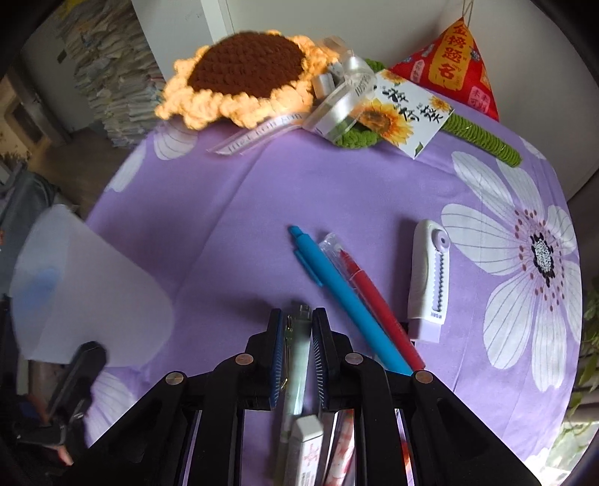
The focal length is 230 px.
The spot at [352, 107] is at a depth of 5.7 inches.
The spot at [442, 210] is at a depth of 6.1 inches.
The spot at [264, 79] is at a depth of 6.5 inches.
